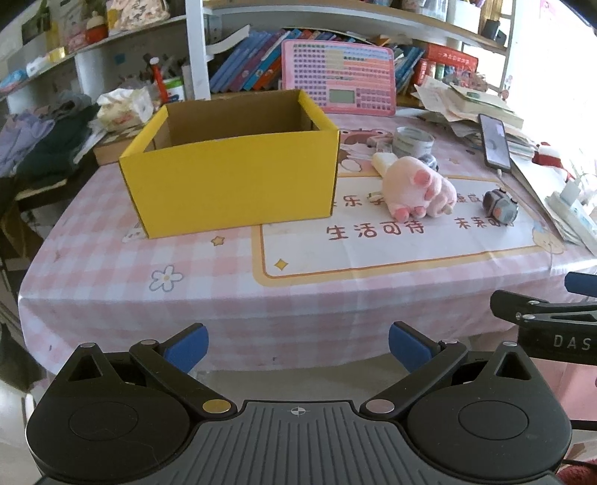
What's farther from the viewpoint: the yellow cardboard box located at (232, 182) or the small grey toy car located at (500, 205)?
The farther one is the small grey toy car.
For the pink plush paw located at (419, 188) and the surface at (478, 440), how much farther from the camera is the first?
By about 27.4 cm.
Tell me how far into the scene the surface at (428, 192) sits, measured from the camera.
It's 31.7 cm away.
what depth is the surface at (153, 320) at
Depth: 27.2 cm.
